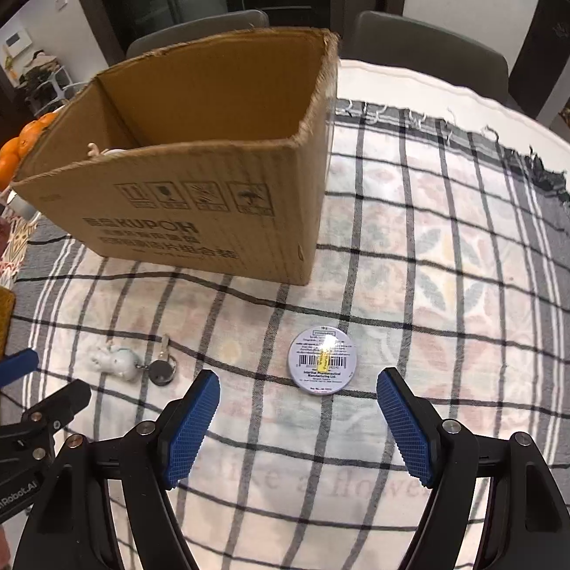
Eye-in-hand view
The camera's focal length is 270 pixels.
In the image, the round labelled lid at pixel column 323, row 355 is, relative to the cardboard box at pixel column 226, row 121, on the right.
In this shot, the vertical image direction of the cardboard box at pixel column 226, row 121 with respect to the round labelled lid is up.
